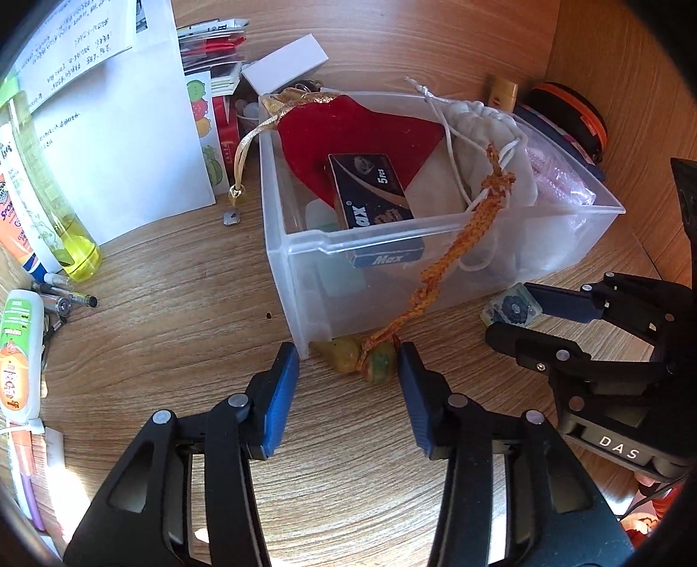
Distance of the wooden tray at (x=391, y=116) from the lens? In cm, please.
Can't see any wooden tray

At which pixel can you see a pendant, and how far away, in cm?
(x=355, y=360), 11.7 centimeters

